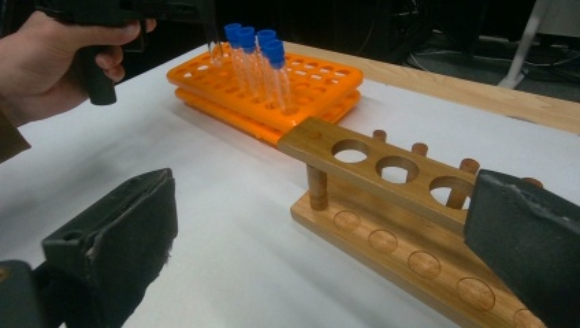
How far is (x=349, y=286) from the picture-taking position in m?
0.204

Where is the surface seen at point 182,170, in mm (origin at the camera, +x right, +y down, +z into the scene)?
(-116, 7, 322)

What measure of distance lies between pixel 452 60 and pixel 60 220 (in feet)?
6.445

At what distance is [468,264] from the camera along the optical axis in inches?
7.41

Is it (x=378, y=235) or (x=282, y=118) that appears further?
(x=282, y=118)

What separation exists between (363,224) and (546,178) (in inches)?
6.56

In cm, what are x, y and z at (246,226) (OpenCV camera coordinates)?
(-3.6, 5.4, 25.4)

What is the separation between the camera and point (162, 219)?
7.8 cm

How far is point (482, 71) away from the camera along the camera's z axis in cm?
158.6

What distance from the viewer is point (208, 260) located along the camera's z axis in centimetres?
23.4

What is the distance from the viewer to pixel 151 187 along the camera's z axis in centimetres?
7.5

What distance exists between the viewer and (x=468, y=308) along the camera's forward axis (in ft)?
0.558

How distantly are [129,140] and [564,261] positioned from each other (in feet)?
1.374

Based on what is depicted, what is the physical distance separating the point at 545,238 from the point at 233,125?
0.342m

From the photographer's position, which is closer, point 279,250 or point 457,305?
point 457,305

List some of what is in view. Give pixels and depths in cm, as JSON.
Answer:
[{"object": "orange rack", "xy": [322, 75], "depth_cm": 33.8}, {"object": "empty wooden tube rack", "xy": [383, 164], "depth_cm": 17.3}]

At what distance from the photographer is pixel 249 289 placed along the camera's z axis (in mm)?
212

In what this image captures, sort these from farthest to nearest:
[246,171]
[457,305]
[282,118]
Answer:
[246,171] → [282,118] → [457,305]
